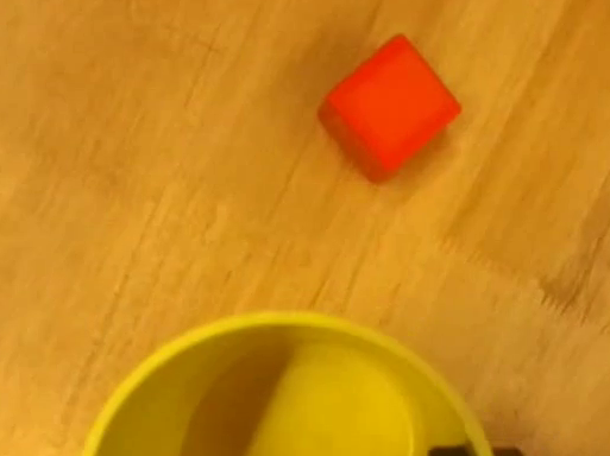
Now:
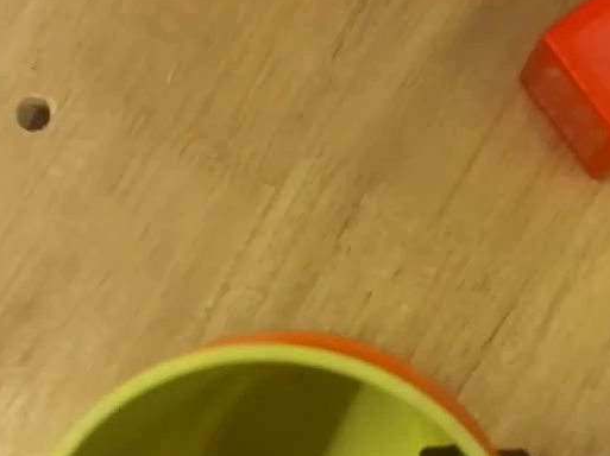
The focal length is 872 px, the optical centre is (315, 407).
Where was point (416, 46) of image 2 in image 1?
[244, 95]
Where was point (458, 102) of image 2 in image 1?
[277, 134]
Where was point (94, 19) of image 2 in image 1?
[4, 85]
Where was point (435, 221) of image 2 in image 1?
[270, 219]
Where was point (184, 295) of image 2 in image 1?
[97, 285]
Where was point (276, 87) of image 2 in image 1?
[147, 129]
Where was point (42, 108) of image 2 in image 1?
out of view
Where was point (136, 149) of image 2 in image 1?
[48, 181]
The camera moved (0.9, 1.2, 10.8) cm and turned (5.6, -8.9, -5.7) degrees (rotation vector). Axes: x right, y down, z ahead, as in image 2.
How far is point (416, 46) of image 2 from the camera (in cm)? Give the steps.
Match in image 1: (244, 95)
Lens distortion: small
With the camera's turn undone = (244, 95) rotated by (-5.6, 8.9, 5.7) degrees = (406, 189)
Disparity in y = 189 − 46 = 143 px
Pixels from centre = 189 − 407 = -218 px
Depth = (focal length × move down − pixels from centre × move ahead) ÷ disparity = (872 × 1.2 − (-218) × 10.8) ÷ 143 = (1046.4 − (-2354.4)) ÷ 143 = 3400.8 ÷ 143 = 23.8 cm
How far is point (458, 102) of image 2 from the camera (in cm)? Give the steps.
Match in image 1: (277, 134)
Lens distortion: small
With the camera's turn undone = (277, 134) rotated by (-5.6, 8.9, 5.7) degrees = (435, 228)
Disparity in y = 228 − 102 = 126 px
Pixels from centre = 228 − 407 = -179 px
Depth = (focal length × move down − pixels from centre × move ahead) ÷ disparity = (872 × 1.2 − (-179) × 10.8) ÷ 126 = (1046.4 − (-1933.2)) ÷ 126 = 2979.6 ÷ 126 = 23.6 cm
